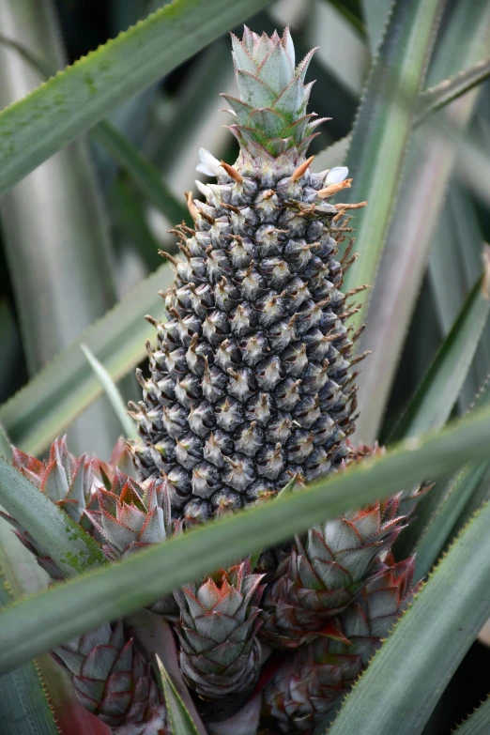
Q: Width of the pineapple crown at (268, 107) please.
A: ~6.1 cm
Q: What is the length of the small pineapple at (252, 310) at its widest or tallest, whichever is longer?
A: ~27.2 cm
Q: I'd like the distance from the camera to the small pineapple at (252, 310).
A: ~58.1 cm
